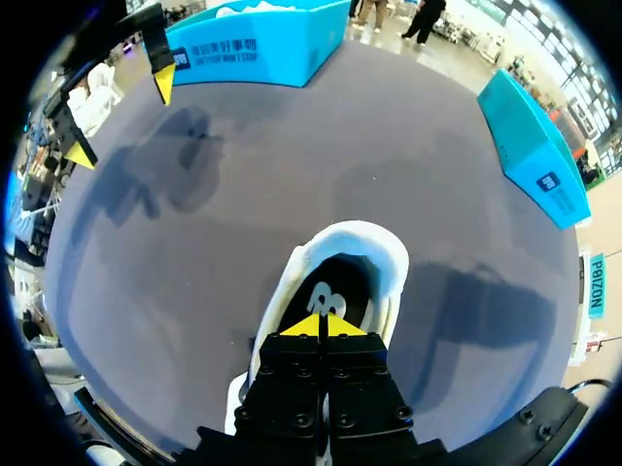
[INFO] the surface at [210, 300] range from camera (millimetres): 175
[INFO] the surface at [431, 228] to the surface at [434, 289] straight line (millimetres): 72
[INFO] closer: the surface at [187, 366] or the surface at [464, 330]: surface at [187, 366]
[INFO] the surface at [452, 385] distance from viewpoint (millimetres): 172
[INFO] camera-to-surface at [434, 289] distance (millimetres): 202
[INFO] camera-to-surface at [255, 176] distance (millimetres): 214
